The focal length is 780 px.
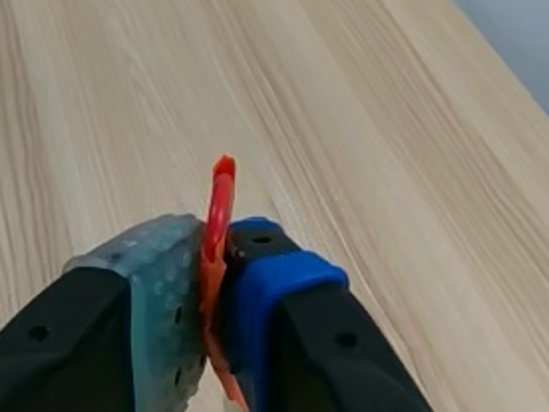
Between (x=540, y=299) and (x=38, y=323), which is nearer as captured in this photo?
(x=38, y=323)

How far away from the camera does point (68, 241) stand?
50.4 cm

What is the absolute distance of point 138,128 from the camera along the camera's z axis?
0.58 m

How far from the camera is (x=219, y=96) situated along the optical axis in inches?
24.08

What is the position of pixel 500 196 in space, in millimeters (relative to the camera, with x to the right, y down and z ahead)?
(166, -7, 572)

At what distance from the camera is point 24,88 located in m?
0.59

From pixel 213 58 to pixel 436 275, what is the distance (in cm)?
26.0

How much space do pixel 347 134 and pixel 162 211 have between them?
0.526 feet

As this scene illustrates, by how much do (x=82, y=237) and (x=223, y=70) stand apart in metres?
0.20

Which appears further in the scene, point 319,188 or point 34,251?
point 319,188

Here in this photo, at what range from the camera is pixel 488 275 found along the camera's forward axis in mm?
523

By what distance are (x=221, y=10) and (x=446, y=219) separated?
279 mm

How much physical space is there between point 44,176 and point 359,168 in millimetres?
223

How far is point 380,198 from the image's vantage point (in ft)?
1.83

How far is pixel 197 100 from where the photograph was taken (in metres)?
0.60

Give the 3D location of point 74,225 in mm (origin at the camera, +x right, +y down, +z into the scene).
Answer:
(-131, 13, 513)

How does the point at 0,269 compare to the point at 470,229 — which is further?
the point at 470,229

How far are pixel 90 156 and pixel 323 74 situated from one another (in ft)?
0.67

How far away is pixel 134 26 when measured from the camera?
2.151 ft

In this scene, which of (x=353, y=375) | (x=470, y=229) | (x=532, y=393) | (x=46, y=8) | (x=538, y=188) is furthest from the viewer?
(x=46, y=8)

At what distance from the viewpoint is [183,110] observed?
596 millimetres

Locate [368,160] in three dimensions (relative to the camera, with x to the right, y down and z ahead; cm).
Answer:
(7.1, -3.4, 58.3)

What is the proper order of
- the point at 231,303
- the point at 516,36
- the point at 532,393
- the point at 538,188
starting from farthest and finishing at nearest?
the point at 516,36
the point at 538,188
the point at 532,393
the point at 231,303
